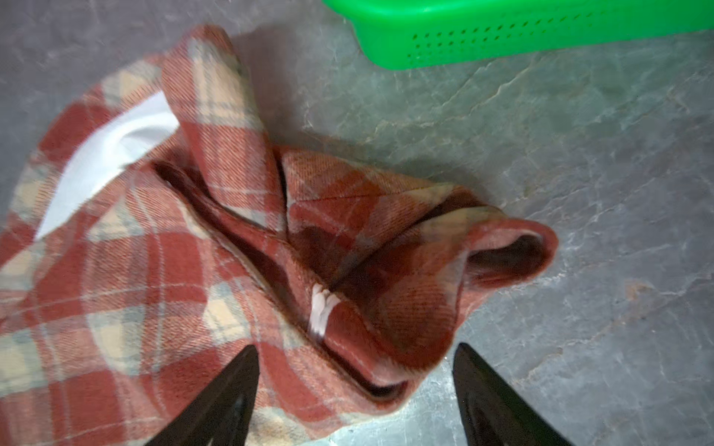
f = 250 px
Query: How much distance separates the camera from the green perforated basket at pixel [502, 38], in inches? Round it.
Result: 7
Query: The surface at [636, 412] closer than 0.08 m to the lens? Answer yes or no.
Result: no
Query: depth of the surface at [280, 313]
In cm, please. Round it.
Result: 14
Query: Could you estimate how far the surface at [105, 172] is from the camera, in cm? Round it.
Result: 20
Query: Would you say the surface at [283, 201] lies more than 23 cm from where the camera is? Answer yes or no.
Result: no
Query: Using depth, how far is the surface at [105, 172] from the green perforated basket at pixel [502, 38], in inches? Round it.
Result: 12
